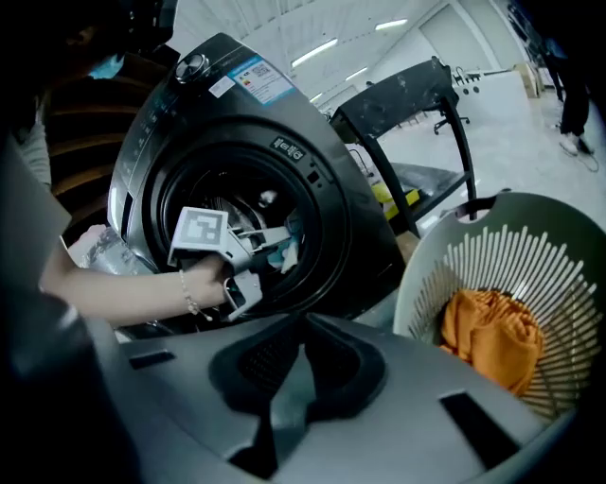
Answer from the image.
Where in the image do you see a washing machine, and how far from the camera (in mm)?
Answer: (313,162), 229 mm
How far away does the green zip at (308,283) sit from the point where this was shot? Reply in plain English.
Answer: No green zip in view, so I can't say.
